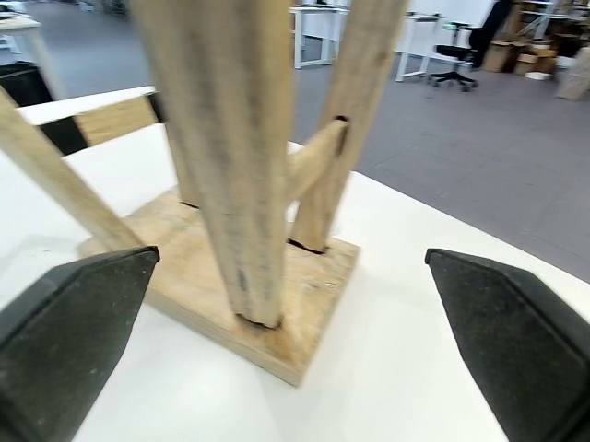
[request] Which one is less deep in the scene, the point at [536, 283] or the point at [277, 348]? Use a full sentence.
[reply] Measured from the camera, the closer of the point at [536, 283] and the point at [277, 348] is the point at [536, 283].
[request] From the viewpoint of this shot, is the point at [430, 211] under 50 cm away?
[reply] Yes
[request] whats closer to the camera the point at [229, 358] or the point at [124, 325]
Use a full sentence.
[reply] The nearer to the camera, of the point at [229, 358] and the point at [124, 325], is the point at [124, 325].
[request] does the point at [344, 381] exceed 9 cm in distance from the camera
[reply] Yes
